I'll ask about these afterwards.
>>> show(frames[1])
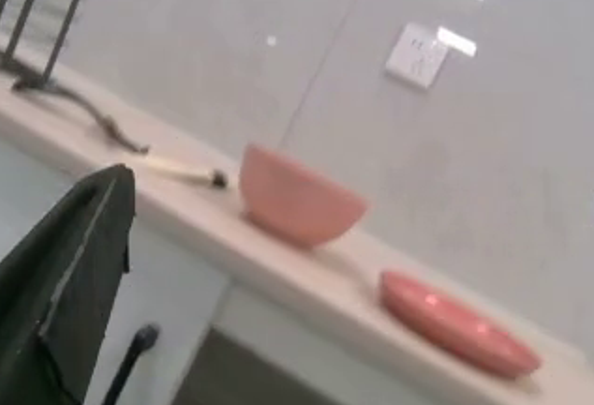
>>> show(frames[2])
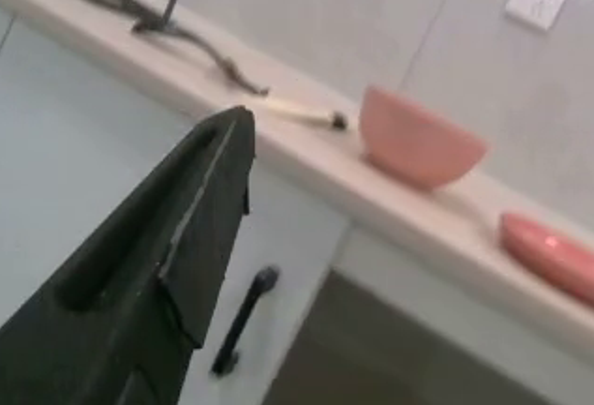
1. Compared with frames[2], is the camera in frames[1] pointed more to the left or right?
Right.
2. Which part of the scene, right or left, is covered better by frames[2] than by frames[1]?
Left.
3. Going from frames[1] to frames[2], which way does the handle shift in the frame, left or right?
Right.
